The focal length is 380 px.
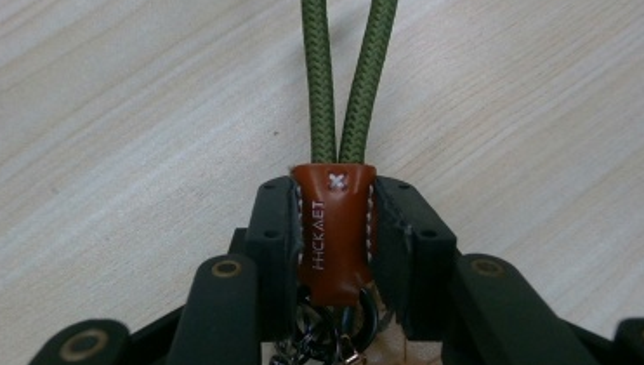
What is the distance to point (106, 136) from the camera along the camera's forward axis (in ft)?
0.406

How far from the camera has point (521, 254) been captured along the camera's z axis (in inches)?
5.09

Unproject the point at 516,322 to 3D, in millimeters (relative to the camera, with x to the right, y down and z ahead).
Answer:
(28, 20, 56)

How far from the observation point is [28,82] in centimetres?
12.4

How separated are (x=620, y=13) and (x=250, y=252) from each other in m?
0.161

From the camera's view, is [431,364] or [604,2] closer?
[431,364]

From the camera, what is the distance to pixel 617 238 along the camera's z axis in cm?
13.2

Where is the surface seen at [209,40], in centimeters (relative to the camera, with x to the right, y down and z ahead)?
(-4.0, -5.0, 13.0)

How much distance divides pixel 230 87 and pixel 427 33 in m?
0.073

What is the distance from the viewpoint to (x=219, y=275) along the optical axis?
0.065 m

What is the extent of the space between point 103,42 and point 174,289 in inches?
3.50

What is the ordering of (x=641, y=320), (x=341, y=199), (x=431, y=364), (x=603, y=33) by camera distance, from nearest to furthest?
(x=641, y=320) < (x=341, y=199) < (x=431, y=364) < (x=603, y=33)

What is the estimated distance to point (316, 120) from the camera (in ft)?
0.288

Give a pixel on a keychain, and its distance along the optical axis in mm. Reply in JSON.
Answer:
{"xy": [335, 233], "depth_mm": 87}

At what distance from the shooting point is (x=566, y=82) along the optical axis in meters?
0.137

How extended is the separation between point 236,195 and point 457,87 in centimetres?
8.5

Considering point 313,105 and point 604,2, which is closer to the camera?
point 313,105

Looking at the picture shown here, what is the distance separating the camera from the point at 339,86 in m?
0.132
